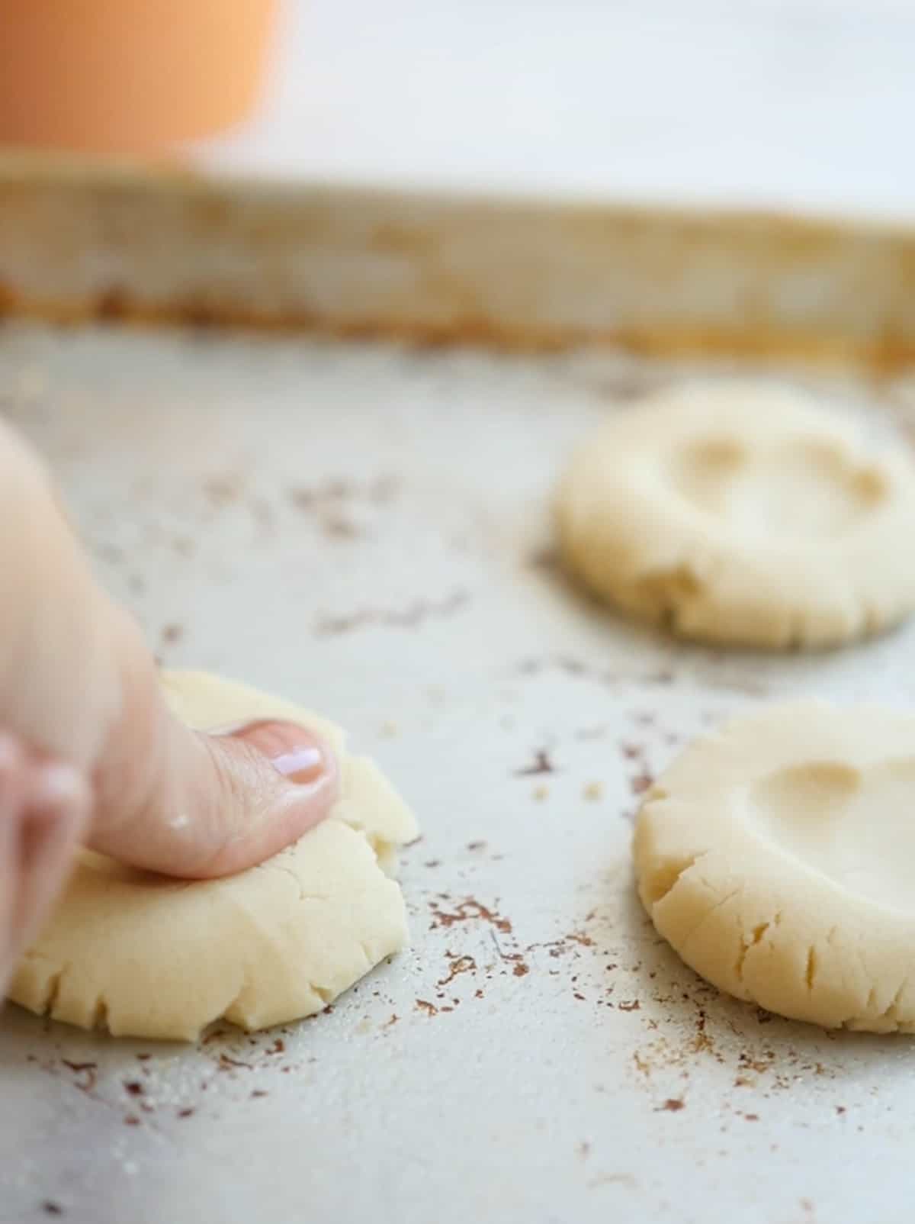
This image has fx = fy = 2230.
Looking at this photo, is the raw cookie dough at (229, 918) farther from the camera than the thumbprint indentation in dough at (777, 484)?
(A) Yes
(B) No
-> B
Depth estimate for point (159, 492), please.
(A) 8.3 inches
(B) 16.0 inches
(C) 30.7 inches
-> B
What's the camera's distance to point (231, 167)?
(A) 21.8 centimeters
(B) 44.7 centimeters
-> B
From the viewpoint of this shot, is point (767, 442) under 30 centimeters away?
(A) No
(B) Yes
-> A
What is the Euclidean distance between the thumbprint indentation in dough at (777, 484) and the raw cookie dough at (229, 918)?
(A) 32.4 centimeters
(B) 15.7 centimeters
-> B
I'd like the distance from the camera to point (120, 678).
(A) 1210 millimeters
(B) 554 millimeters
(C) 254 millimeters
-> C
